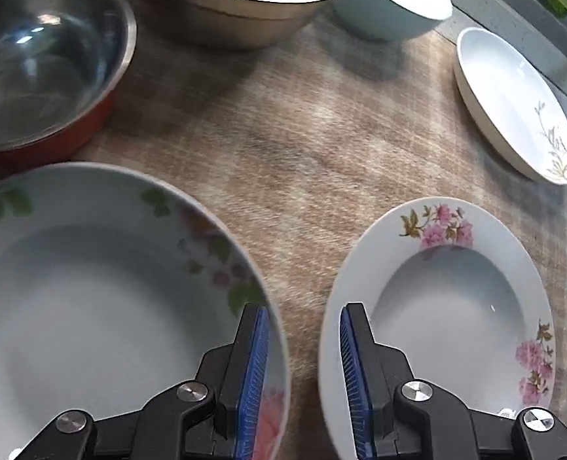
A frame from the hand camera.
[request] Quick one: depth of point (x=64, y=337)?
A. 367 mm B. 171 mm
[reply] B
[request] Point (x=6, y=22) nearer to the lens than point (x=309, y=35)?
A. No B. Yes
[reply] B
[request] Estimate the real-world distance between point (x=309, y=35) and point (x=389, y=199).
A. 137 mm B. 71 mm
[reply] A
[request] Is point (x=368, y=454) in excess of 40 mm from the lens?
A. Yes B. No
[reply] A
